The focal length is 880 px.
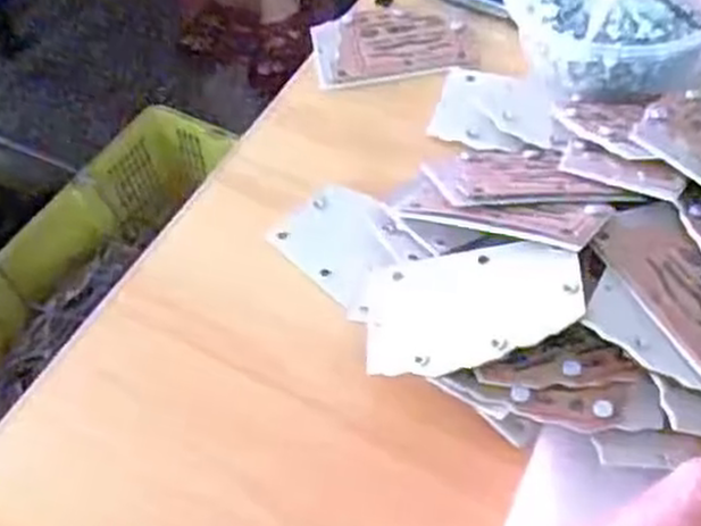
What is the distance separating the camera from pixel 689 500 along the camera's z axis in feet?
0.811

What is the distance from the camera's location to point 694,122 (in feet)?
1.268

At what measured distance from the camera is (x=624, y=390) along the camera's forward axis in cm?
32.3

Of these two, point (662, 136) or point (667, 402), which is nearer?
point (667, 402)

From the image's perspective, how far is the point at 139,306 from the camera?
407 mm

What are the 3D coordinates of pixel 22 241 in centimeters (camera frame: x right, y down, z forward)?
(-39.0, -2.6, 105.6)

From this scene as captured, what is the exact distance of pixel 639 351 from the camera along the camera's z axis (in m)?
0.315

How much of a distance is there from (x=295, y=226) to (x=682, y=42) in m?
0.206

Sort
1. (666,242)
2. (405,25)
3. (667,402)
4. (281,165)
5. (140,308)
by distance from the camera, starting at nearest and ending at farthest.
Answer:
(667,402)
(666,242)
(140,308)
(281,165)
(405,25)

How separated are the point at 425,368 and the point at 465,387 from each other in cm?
1.7

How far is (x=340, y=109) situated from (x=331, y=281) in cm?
11.8

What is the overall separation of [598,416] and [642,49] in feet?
0.643

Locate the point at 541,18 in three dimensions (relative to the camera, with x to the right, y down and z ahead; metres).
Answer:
(0.094, -0.120, 0.432)

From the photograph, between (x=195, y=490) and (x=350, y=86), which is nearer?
(x=195, y=490)

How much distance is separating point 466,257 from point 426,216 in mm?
25

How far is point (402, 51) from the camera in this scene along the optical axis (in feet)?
1.600

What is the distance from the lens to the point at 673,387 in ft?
1.018

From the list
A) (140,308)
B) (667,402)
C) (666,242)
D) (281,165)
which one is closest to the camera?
(667,402)

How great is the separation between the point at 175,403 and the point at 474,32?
25.7cm

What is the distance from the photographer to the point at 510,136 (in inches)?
16.98

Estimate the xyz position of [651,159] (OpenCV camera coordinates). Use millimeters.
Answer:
(127, -44, 369)

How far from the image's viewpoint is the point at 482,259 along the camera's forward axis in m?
0.357
